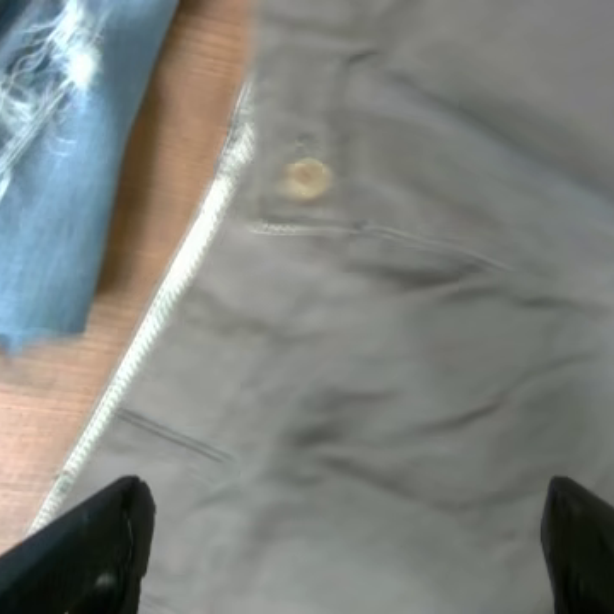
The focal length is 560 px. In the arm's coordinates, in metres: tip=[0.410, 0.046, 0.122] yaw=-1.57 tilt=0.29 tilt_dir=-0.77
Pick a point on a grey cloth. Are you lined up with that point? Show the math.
Grey cloth: pixel (572, 292)
Where the gripper would land: (281, 309)
Error right in the image ≈ 0.131 m
Error up in the image ≈ 0.003 m
Image right, in the arm's axes = (cos(yaw), sin(yaw)) = (cos(-1.57), sin(-1.57)) = (0.001, -1.000)
Image up, in the arm's axes = (-sin(yaw), cos(yaw)) = (1.000, 0.001)
Move = error right * image right + error up * image up = 0.131 * (0.001, -1.000) + 0.003 * (1.000, 0.001) = (0.003, -0.131) m
Goal = tip + move = (0.410, 0.046) + (0.003, -0.131) = (0.413, -0.085) m
Distance to move = sqrt(0.003^2 + (-0.131)^2) = 0.131 m
Lined up (within 0.02 m)? 0.131 >= 0.02, so no
